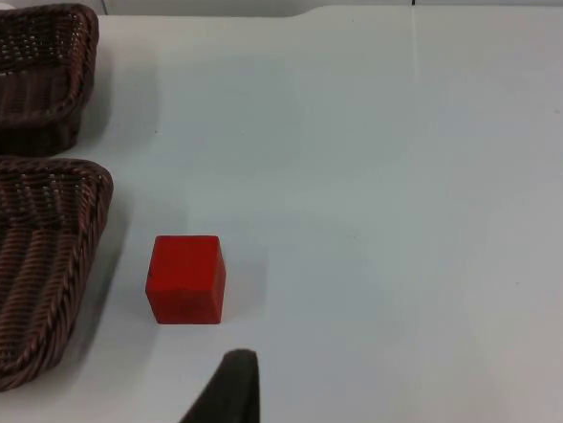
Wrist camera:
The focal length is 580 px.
the point at (97, 286) range from camera	47 centimeters
the point at (26, 295) distance from viewpoint	45 centimeters
viewer distance to the point at (422, 348)	42 centimeters
the point at (135, 92) distance from lens	64 centimeters
the point at (124, 389) z-depth	41 centimeters
the point at (350, 324) range from camera	44 centimeters
